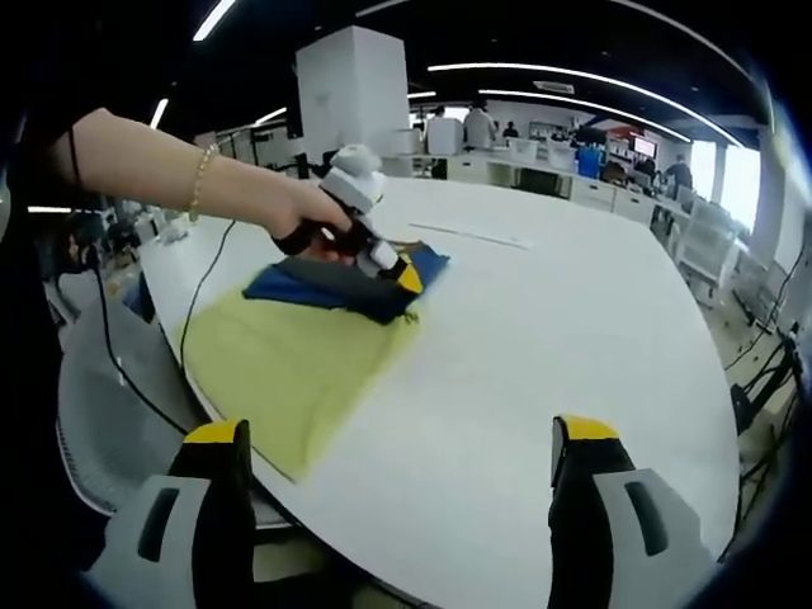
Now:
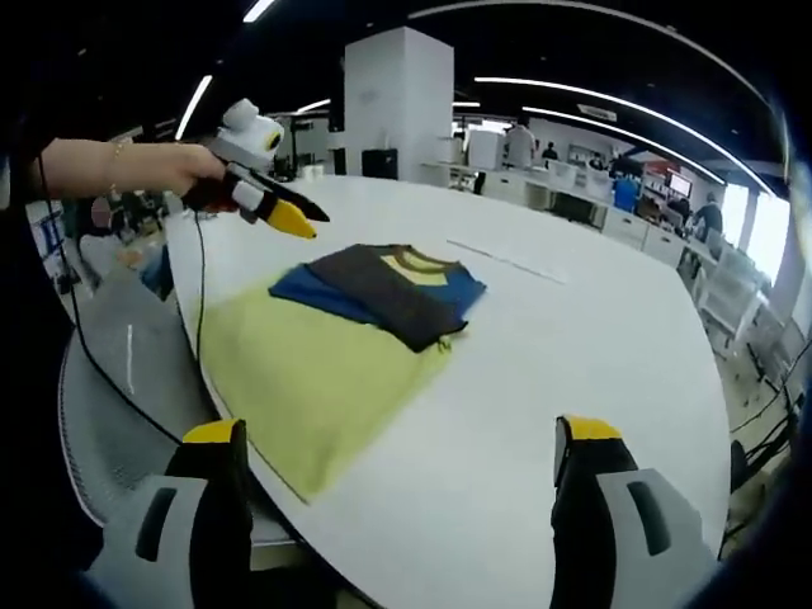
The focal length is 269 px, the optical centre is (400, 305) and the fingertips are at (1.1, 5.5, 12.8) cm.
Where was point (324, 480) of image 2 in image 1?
[306, 457]
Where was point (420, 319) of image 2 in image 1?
[386, 298]
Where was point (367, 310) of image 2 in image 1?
[334, 296]
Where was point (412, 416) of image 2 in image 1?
[387, 387]
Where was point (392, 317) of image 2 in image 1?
[359, 300]
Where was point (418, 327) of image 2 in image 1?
[384, 306]
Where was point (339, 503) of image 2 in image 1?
[326, 480]
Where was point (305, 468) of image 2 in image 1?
[289, 450]
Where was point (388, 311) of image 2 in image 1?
[355, 295]
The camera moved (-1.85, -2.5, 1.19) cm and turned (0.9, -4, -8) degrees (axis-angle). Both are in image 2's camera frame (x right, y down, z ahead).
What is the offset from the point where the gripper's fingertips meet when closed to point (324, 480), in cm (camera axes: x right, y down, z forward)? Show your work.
In image 1: (306, 457)
Lens distortion: too large to triangulate
Estimated depth ≈ 18.9 cm
Right of the camera ≈ -6.5 cm
Down from the camera ≈ 15.0 cm
From the fingertips = (right, down, depth) - fingertips = (-6.5, 15.0, 18.9) - (1.1, 5.5, 12.8) = (-7.6, 9.5, 6.1) cm
Between the fingers? no
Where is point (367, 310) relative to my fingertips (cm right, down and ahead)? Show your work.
In image 1: (334, 296)
Lens distortion: small
Corrected for the turn = (334, 296) rotated by (-0.9, 4, 8) degrees = (355, 293)
Disparity in y = 293 - 310 = -17 px
Pixels from centre = 293 - 305 = -12 px
Depth = (focal length × move down - pixels from centre × move ahead) / disparity = (269 × (-2.5) - (-12) × 1.19) / (-17) = (-672.5 - (-14.28)) / (-17) = -658.22 / (-17) = 38.7 cm
Right of the camera = (x - centre x) × depth / focal length = (367 - 400) × 38.7 / 269 = -4.7 cm
Down from the camera = (y - centre y) × depth / focal length = (310 - 305) × 38.7 / 269 = 0.7 cm
From the fingertips = (right, down, depth) - fingertips = (-4.7, 0.7, 38.7) - (1.1, 5.5, 12.8) = (-5.8, -4.8, 25.9) cm
Between the fingers? no
